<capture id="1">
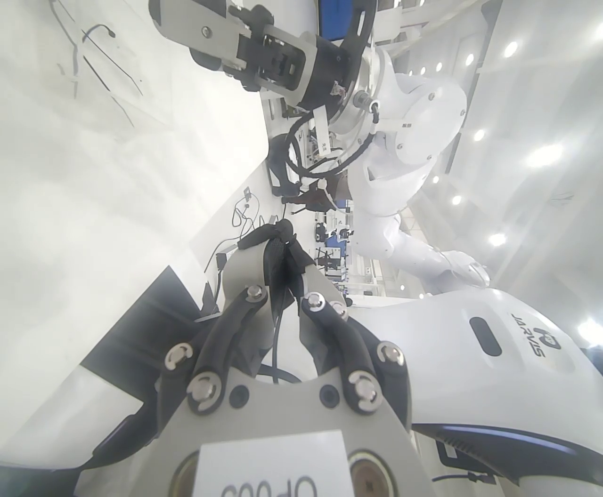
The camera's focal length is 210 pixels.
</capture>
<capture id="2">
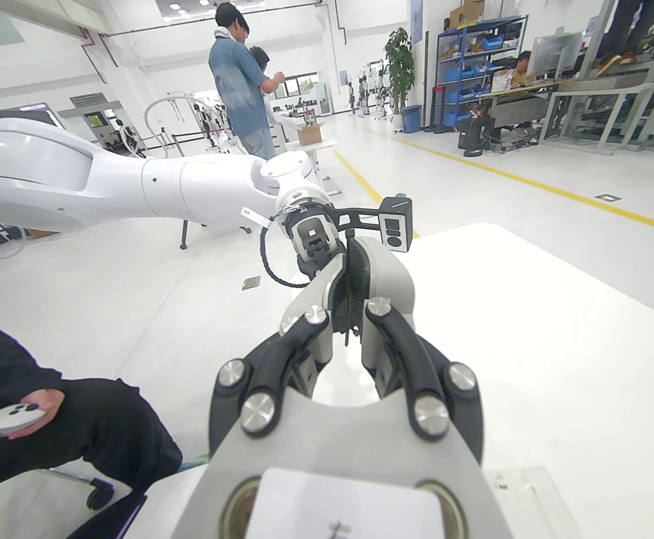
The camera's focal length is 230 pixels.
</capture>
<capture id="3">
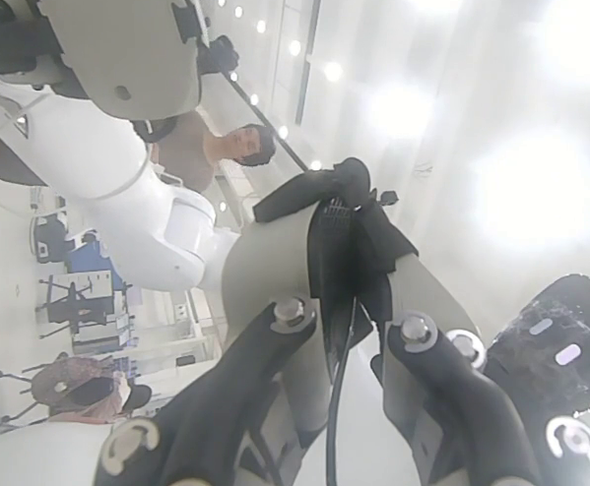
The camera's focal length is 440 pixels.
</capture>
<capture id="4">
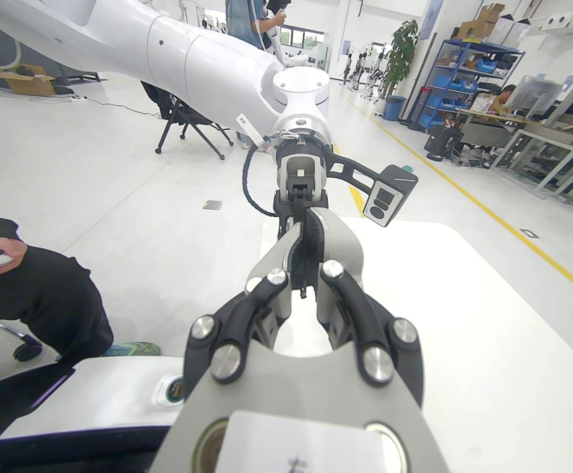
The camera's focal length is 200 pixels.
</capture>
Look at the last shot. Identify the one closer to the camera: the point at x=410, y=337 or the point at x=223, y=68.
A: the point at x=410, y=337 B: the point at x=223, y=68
A
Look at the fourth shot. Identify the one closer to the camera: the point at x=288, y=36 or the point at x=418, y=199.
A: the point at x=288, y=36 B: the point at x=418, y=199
B
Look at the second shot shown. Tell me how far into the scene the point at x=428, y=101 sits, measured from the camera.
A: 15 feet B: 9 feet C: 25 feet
A
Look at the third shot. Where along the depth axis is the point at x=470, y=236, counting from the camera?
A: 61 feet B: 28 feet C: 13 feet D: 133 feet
C
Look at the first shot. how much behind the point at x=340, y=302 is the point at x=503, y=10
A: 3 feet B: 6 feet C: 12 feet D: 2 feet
C
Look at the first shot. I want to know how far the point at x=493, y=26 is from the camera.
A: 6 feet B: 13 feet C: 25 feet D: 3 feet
B
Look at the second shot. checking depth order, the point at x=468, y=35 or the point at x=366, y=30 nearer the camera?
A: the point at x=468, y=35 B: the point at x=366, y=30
A
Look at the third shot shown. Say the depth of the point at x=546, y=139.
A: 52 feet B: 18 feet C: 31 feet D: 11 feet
D
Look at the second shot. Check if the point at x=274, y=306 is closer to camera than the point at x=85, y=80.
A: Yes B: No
A
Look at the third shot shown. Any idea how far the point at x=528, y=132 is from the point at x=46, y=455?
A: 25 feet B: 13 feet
B
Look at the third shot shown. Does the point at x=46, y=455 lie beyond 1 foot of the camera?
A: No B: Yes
B
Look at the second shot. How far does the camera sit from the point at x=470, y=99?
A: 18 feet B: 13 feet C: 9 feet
B
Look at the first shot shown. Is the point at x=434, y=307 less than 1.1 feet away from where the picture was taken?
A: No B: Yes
A
